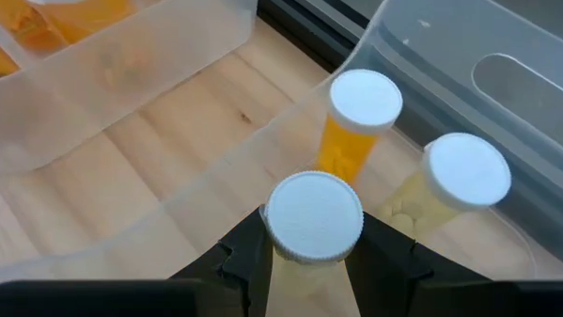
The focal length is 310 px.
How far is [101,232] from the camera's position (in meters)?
0.15

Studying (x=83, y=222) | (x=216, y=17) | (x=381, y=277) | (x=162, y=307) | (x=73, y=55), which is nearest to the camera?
(x=162, y=307)

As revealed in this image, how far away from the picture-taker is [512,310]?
0.121 feet

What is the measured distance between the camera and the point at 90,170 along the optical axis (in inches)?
6.36

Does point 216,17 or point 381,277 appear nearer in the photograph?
point 381,277

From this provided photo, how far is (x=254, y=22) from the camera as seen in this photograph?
0.20 meters

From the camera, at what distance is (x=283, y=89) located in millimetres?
192

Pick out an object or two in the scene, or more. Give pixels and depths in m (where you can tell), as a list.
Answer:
- orange bottle [360,119]: 0.102 m
- empty bin [492,77]
- held bottle [314,218]: 0.084 m
- pale bottle [458,176]: 0.089 m

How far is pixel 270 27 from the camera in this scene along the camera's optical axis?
0.705 feet

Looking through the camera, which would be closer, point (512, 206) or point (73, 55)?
point (73, 55)

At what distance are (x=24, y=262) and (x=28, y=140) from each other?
5.7 cm

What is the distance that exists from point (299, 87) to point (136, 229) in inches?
4.85

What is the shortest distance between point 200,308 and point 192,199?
0.13 m

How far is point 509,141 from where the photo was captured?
14.1 centimetres

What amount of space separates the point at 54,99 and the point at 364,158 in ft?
0.46

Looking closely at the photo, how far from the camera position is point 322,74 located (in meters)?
0.20

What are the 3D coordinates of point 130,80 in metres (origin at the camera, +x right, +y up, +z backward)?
(-0.080, 0.041, -0.161)

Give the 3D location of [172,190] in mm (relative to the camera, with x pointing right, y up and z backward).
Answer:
(-57, -17, -159)
